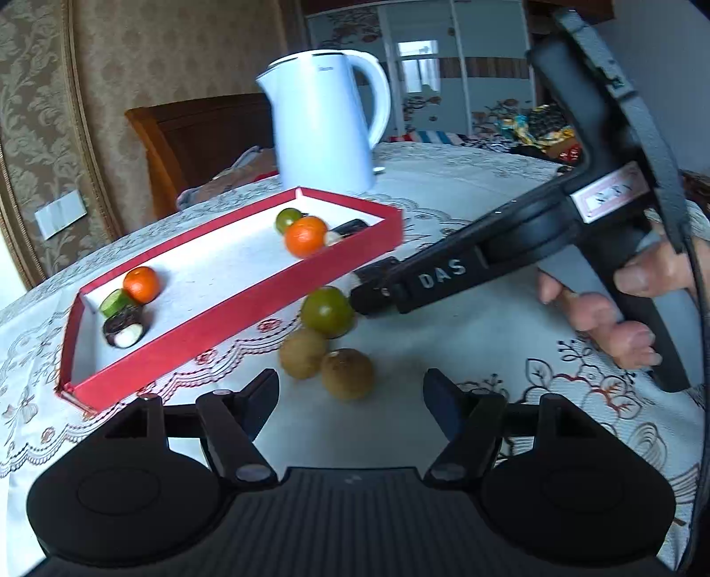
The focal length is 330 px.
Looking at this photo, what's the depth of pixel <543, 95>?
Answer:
Its depth is about 105.0 in.
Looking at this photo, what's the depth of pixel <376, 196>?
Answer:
Its depth is about 18.1 in.
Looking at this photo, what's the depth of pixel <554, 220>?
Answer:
Its depth is about 4.0 in.
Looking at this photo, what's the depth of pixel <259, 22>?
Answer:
Its depth is about 71.0 in.
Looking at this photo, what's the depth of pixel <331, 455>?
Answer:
Its depth is about 5.7 in.
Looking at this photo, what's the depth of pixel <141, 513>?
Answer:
Its depth is about 1.6 in.
